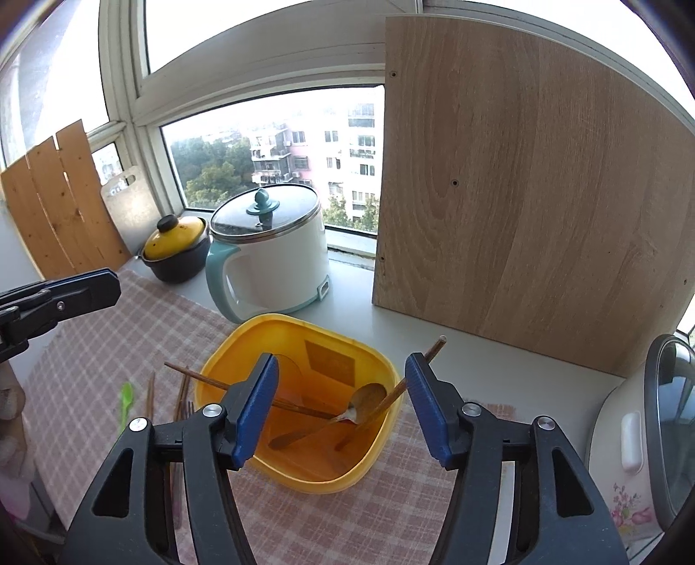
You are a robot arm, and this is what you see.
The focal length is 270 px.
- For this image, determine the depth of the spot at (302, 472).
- The depth at the spot at (302, 472) is 236 millimetres.
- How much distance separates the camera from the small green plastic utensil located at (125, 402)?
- The photo places the small green plastic utensil located at (125, 402) at a depth of 287 millimetres.
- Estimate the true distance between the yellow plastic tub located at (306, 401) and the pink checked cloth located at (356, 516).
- The distance from the yellow plastic tub located at (306, 401) to the pink checked cloth located at (356, 516) is 151 millimetres.
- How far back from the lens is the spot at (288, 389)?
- The spot at (288, 389) appears at a camera distance of 277 millimetres.
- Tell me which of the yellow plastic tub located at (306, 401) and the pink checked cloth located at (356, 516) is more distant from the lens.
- Ranking the yellow plastic tub located at (306, 401) and the pink checked cloth located at (356, 516) by depth, the farther comes out as the yellow plastic tub.
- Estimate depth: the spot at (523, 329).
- From the lens, the spot at (523, 329) is about 315 millimetres away.
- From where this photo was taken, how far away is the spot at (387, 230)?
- The distance from the camera to the spot at (387, 230) is 340 millimetres.
